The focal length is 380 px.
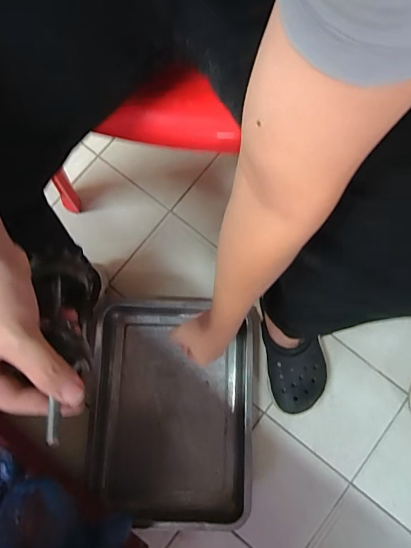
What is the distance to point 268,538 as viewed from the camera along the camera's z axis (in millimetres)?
659

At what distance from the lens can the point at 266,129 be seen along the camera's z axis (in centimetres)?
21.5

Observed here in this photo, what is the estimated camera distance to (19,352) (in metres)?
0.220

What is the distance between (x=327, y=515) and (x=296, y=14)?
2.492ft

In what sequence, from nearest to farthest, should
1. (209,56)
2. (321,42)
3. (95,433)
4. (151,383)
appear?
1. (321,42)
2. (209,56)
3. (95,433)
4. (151,383)

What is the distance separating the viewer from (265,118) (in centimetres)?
21.1

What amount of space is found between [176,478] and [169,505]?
44 millimetres

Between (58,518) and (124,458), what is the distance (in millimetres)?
172

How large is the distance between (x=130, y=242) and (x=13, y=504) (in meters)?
0.473

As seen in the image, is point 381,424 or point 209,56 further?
point 381,424

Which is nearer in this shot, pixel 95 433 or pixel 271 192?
pixel 271 192

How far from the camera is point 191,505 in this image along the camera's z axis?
67.1cm

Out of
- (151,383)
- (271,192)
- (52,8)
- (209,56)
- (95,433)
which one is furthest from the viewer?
(151,383)

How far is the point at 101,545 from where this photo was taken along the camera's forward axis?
52.5 centimetres

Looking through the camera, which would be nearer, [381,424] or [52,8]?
[52,8]

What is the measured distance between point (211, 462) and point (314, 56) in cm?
68.0

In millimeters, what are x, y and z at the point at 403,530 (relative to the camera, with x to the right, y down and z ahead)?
(346, 448, 659)

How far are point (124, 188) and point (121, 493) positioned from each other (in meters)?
0.586

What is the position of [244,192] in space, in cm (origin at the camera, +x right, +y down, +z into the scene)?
(2.9, -6.2, 28.5)

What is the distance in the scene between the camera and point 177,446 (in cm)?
70.3

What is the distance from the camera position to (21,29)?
274 millimetres

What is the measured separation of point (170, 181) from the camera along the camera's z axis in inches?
31.48

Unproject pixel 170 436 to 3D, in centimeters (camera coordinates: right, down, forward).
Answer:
(-6.5, 30.5, 70.8)
